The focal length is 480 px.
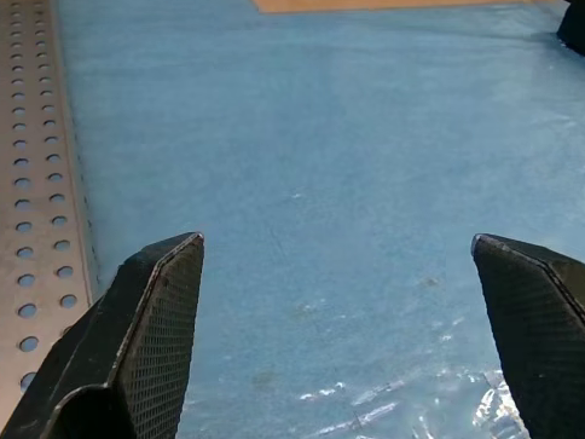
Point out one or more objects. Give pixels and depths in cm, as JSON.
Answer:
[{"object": "blue table cover", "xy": [387, 160], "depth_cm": 26.0}]

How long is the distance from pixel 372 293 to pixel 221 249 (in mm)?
67

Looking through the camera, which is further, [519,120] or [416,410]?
[519,120]

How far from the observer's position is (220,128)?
0.846ft

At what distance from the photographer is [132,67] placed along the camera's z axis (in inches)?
11.29

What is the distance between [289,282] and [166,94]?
142 millimetres

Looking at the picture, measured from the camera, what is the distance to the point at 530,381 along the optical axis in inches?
3.18

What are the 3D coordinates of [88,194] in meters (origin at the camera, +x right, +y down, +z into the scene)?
(-0.093, -0.011, 0.216)

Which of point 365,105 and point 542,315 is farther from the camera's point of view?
point 365,105

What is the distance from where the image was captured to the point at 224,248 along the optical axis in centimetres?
20.5

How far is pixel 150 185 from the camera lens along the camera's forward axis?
22.4cm

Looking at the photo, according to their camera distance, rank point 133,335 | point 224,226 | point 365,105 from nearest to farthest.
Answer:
point 133,335 < point 224,226 < point 365,105

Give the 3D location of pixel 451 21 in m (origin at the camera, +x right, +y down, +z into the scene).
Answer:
(0.132, -0.165, 0.392)

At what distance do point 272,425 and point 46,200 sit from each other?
142 mm

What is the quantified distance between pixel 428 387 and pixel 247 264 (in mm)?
85

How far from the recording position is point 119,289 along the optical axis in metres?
0.07

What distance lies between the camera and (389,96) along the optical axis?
0.998ft

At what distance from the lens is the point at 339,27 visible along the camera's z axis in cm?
36.0
